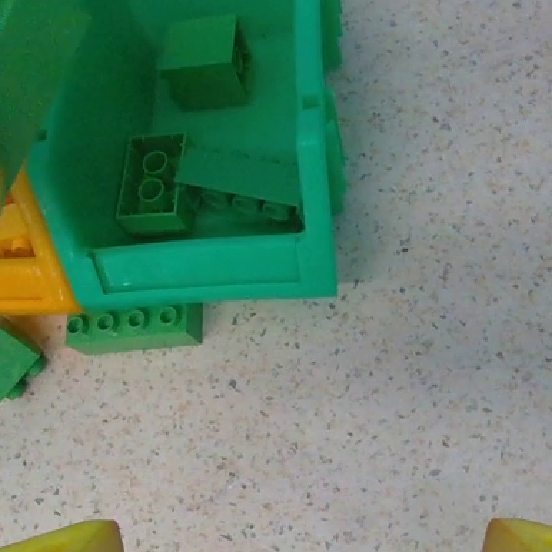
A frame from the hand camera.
Which vertical rule-of-thirds line is the long green lego seen at <135, 328> nearer to: left or right?
left

Which half of the picture (right or left) would you mask so that the long green lego seen at <135, 328> disappears?
left

